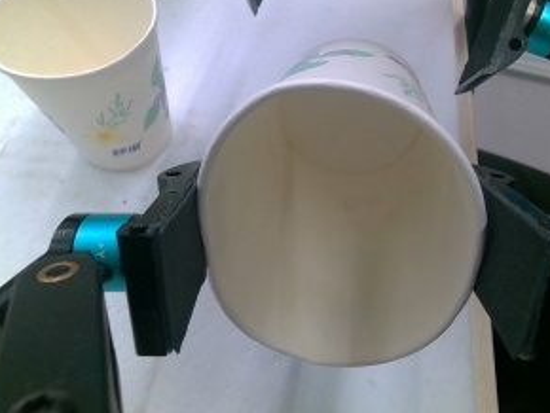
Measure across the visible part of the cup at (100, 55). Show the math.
Actual span ≈ 6.7 cm
Edge pixels: (43, 111), (155, 2)
Span in the image = √((155 − 43)² + (111 − 2)²) = 156 px
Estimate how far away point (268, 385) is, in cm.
17.8
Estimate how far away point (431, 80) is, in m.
0.28
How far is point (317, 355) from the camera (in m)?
0.10
